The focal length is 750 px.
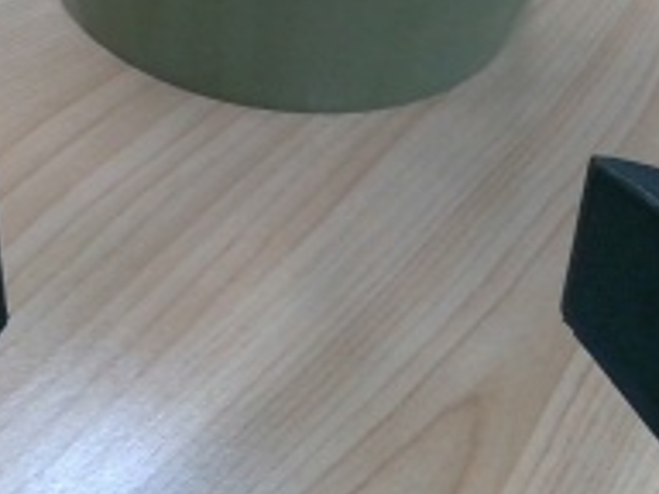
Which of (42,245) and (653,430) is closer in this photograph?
(653,430)

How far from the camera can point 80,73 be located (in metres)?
0.207

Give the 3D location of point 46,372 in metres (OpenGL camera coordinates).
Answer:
(-0.060, -0.027, -0.154)

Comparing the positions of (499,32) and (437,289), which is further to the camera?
(499,32)

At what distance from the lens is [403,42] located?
19.9cm

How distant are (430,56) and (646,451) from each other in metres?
0.111

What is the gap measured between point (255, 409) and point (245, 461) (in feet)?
0.037

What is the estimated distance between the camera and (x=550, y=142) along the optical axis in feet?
0.727

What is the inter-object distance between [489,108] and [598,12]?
72 millimetres

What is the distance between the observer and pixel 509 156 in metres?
0.216

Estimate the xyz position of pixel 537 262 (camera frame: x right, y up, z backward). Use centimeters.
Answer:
(5.1, -0.4, -19.4)

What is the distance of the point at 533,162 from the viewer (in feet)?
0.707

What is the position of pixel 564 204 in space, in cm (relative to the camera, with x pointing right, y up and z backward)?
(6.2, 1.2, -20.8)

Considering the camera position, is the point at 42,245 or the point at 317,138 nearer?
the point at 42,245

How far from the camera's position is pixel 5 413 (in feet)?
0.481

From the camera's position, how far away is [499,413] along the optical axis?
16.7 centimetres

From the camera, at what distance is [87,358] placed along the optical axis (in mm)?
157

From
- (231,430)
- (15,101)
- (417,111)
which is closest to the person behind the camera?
(231,430)

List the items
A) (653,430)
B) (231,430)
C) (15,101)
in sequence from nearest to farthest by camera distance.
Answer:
1. (653,430)
2. (231,430)
3. (15,101)

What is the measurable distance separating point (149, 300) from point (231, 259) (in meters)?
0.023

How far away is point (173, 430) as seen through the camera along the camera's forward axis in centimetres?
15.2

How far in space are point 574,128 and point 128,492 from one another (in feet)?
0.531
